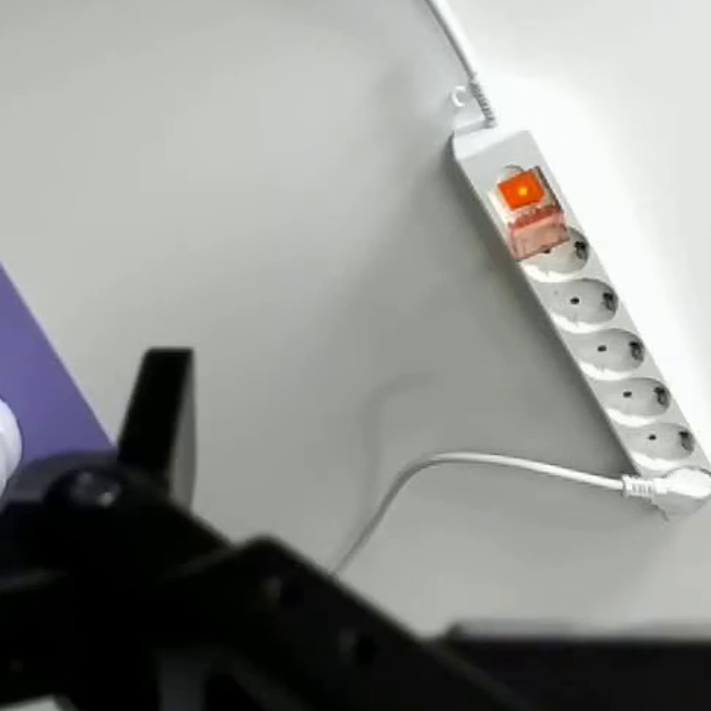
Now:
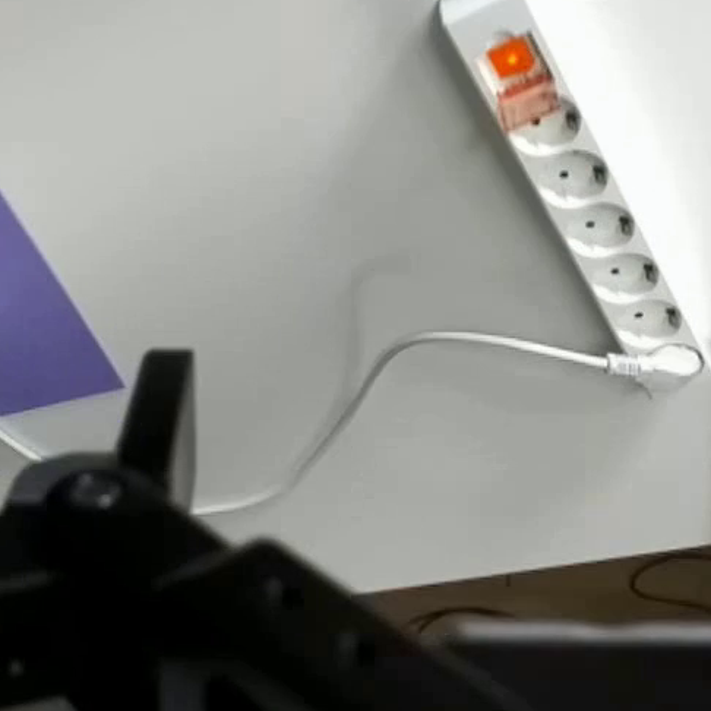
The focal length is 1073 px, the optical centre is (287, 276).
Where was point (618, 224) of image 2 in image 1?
[628, 349]
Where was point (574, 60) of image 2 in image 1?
[579, 193]
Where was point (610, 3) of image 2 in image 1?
[614, 140]
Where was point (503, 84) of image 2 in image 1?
[514, 215]
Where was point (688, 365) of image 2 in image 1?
[702, 487]
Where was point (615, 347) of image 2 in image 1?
[629, 469]
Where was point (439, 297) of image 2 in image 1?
[455, 417]
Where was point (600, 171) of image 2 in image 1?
[610, 298]
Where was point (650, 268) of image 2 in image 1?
[661, 391]
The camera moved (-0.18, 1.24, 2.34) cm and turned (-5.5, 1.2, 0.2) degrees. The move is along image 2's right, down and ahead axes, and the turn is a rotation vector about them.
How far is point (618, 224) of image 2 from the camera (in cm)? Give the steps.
Same point in image 1: (628, 349)
Lens distortion: small
Without the rotation = (628, 349) rotated by (5.5, -1.2, -0.2) degrees = (603, 245)
Shift in y = 245 − 224 = 21 px
Pixels from centre = 245 − 276 = -31 px
Depth = (focal length × move down − pixels from centre × move ahead) ÷ shift = (1073 × 1.24 − (-31) × 2.34) ÷ 21 = (1330.52 − (-72.54)) ÷ 21 = 1403.06 ÷ 21 = 66.8 cm
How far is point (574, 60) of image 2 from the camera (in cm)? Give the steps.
Same point in image 1: (579, 193)
Lens distortion: small
Without the rotation = (579, 193) rotated by (5.5, -1.2, -0.2) degrees = (558, 88)
Shift in y = 88 − 60 = 28 px
Pixels from centre = 88 − 276 = -188 px
Depth = (focal length × move down − pixels from centre × move ahead) ÷ shift = (1073 × 1.24 − (-188) × 2.34) ÷ 28 = (1330.52 − (-439.92)) ÷ 28 = 1770.44 ÷ 28 = 63.2 cm
